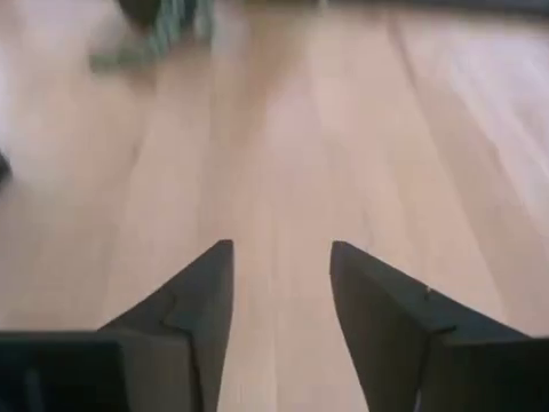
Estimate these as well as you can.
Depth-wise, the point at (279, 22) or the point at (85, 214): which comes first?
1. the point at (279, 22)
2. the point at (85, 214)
2.

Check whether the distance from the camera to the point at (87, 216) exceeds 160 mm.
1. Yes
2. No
1.

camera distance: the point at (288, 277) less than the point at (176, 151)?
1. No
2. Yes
2.

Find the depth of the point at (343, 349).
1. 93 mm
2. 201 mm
2.

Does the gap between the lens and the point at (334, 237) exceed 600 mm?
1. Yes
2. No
2.

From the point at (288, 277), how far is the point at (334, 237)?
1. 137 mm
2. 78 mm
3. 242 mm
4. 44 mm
4.

